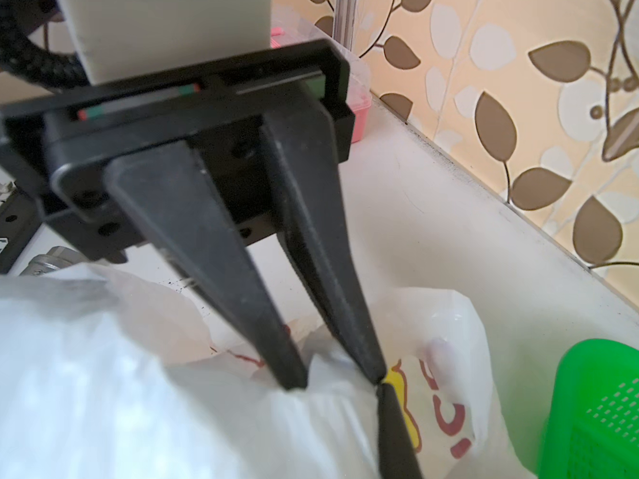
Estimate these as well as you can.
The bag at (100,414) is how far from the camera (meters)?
0.060
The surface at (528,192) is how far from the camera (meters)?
0.487
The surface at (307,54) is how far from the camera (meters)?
0.117
